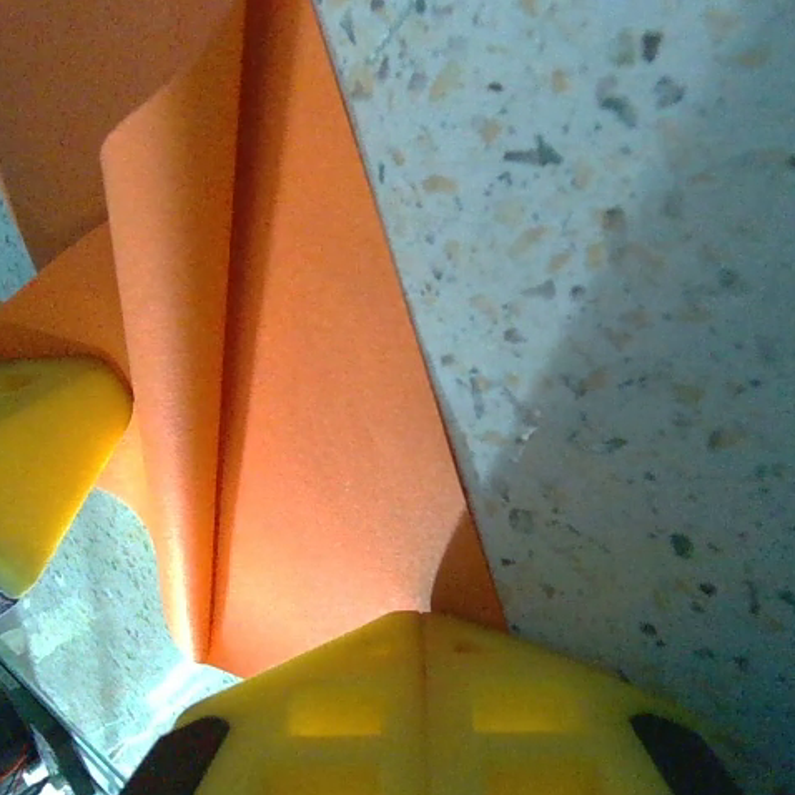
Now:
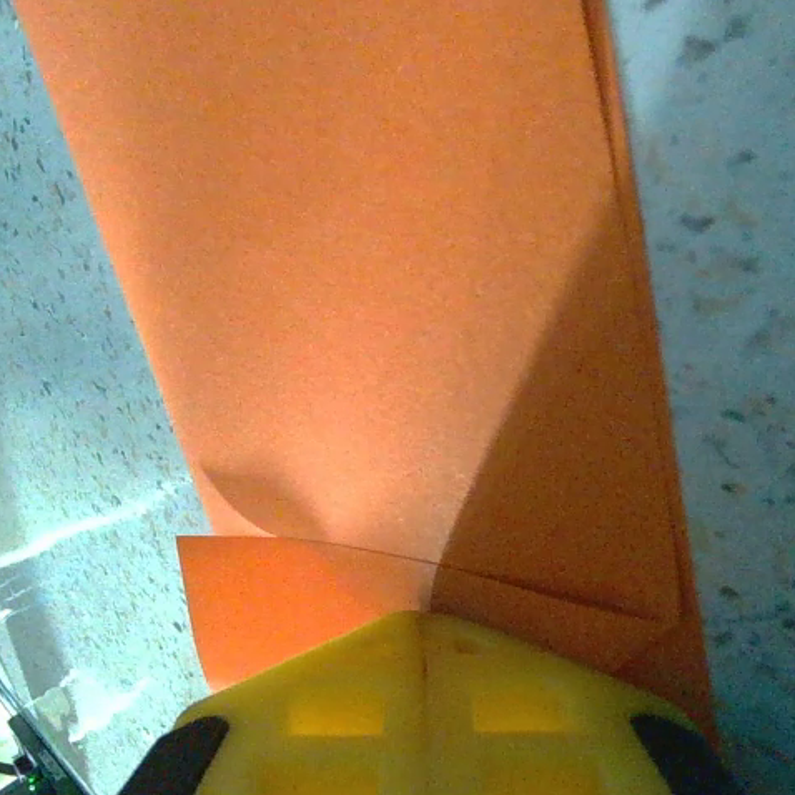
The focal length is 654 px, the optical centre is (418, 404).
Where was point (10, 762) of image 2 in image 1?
out of view
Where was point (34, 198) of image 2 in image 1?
out of view
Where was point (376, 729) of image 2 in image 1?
on the gripper
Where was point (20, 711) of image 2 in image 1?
out of view
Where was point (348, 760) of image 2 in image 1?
on the gripper
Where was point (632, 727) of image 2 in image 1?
on the gripper
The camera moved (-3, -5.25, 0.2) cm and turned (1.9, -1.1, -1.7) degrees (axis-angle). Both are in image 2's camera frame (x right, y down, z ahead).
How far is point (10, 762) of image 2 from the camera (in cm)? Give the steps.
Match in image 1: out of view, so can't triangulate
Depth by eye ≈ 47.8 cm
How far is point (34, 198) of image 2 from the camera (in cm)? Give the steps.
Match in image 1: out of view, so can't triangulate
Depth by eye ≈ 14.0 cm
